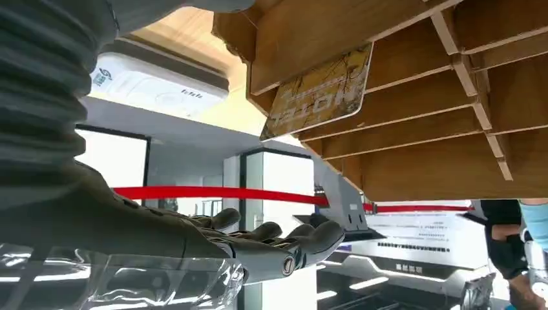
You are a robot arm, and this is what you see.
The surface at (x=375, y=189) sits 24.0 cm from the camera.
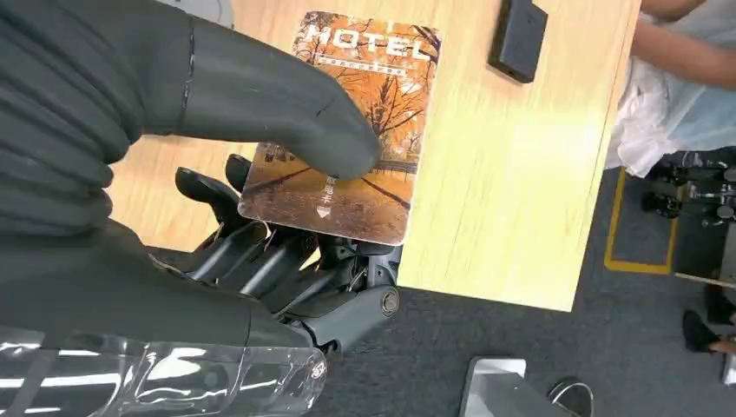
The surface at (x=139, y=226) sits 23.4 cm from the camera.
